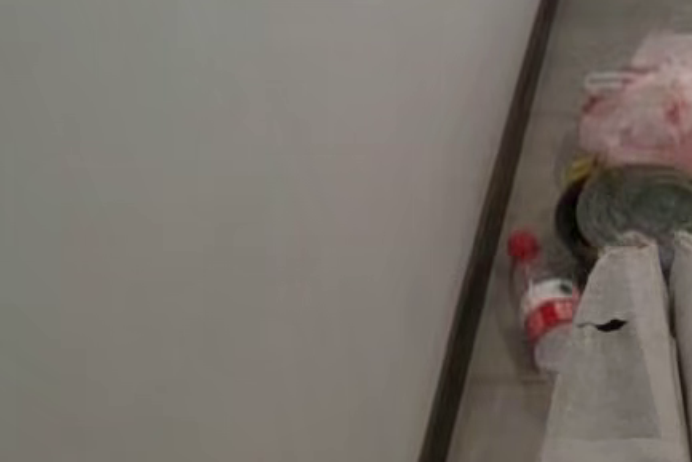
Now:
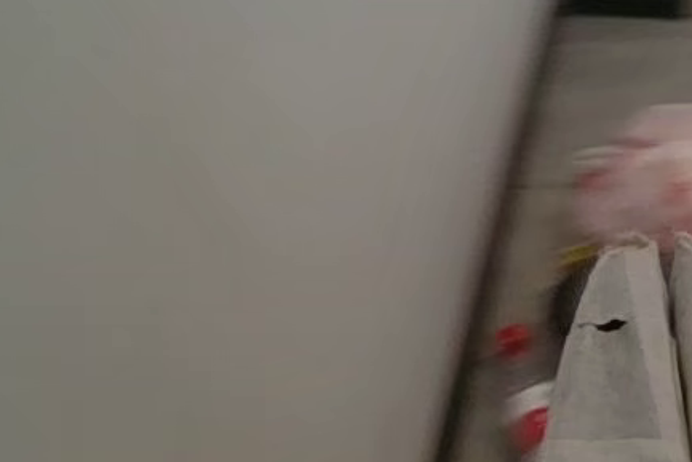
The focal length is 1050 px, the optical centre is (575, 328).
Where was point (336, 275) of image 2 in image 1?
[368, 146]
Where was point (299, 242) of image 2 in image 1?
[338, 105]
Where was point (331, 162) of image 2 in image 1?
[364, 43]
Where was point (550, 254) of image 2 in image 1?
[558, 173]
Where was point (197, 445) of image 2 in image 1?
[257, 255]
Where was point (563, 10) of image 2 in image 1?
out of view
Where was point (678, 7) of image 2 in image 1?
out of view
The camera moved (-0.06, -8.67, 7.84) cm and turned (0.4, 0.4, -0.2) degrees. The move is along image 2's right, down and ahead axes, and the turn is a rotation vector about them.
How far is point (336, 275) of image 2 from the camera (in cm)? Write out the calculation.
Match in image 1: (368, 146)
Lens distortion: small
Corrected for the turn = (368, 146) rotated by (-0.4, -0.4, 0.2) degrees = (361, 153)
Disparity in y = 153 - 275 = -122 px
Pixels from centre = 153 - 328 = -175 px
Depth = (focal length * move down - pixels from centre * move ahead) / disparity = (1050 * (-8.67) - (-175) * 7.84) / (-122) = (-9103.5 - (-1372)) / (-122) = -7731.5 / (-122) = 63.4 cm
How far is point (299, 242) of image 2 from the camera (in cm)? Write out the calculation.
Match in image 1: (338, 105)
Lens distortion: small
Corrected for the turn = (338, 105) rotated by (-0.4, -0.4, 0.2) degrees = (331, 111)
Disparity in y = 111 - 242 = -131 px
Pixels from centre = 111 - 328 = -217 px
Depth = (focal length * move down - pixels from centre * move ahead) / disparity = (1050 * (-8.67) - (-217) * 7.84) / (-131) = (-9103.5 - (-1701.28)) / (-131) = -7402.22 / (-131) = 56.5 cm
